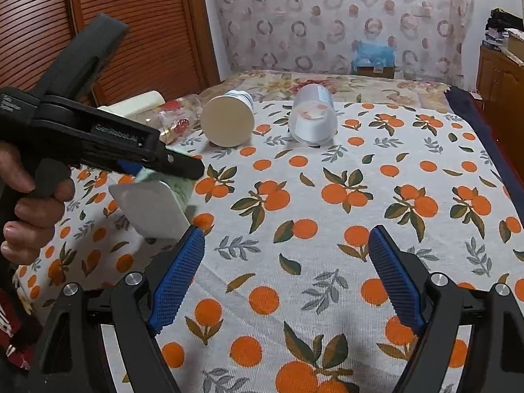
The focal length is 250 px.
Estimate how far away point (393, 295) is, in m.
0.080
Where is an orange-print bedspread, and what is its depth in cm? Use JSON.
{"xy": [286, 321], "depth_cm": 13.5}
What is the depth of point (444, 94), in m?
1.090
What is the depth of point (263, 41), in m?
2.095
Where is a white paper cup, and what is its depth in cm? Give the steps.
Pixel: (227, 120)
Opposite edges: (225, 93), (229, 147)
Apparent size = sqrt((229 - 225)**2 + (147 - 93)**2) = 54 px
True size ~ 7.1 cm
Distance = focal length * true size / apparent size = 250 * 7.1 / 54 = 32.9 cm
